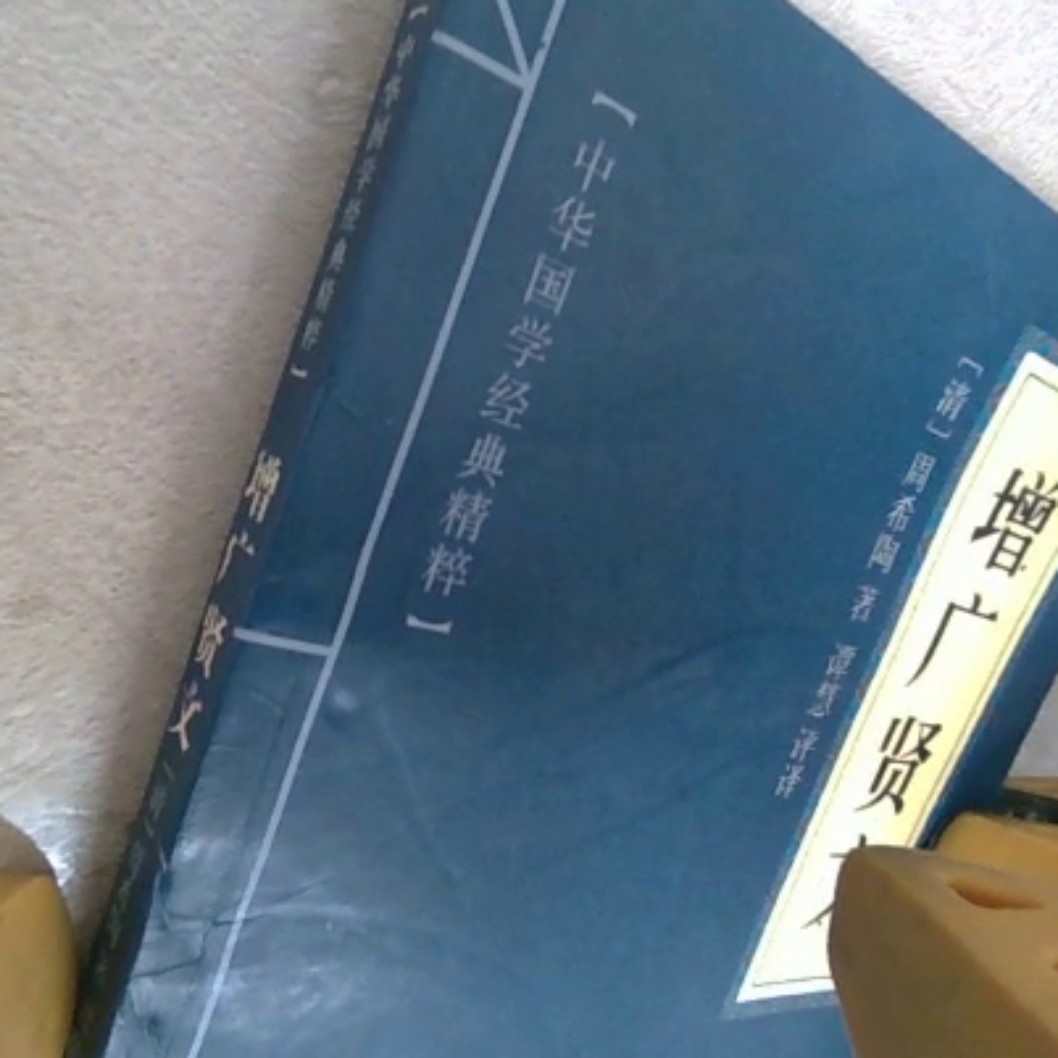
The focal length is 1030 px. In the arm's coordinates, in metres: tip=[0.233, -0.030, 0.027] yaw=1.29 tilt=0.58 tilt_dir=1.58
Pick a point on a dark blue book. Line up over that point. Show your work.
Dark blue book: pixel (598, 693)
Going straight down, the gripper lands at: (414, 875)
Gap right in the picture ~ 0.021 m
Gap up in the picture ~ 0.014 m
Picture right, in the arm's axes = (cos(yaw), sin(yaw)) = (cos(1.29), sin(1.29)) = (0.277, 0.961)
Picture up, in the arm's axes = (-sin(yaw), cos(yaw)) = (-0.961, 0.277)
Move = gap right * picture right + gap up * picture up = 0.021 * (0.277, 0.961) + 0.014 * (-0.961, 0.277) = (-0.008, 0.024) m
New position = tip + move = (0.233, -0.030) + (-0.008, 0.024) = (0.225, -0.006) m
Length of the move = sqrt((-0.008)**2 + 0.024**2) = 0.025 m
Lined up to begin with (within 0.02 m)? 0.025 >= 0.02, so no
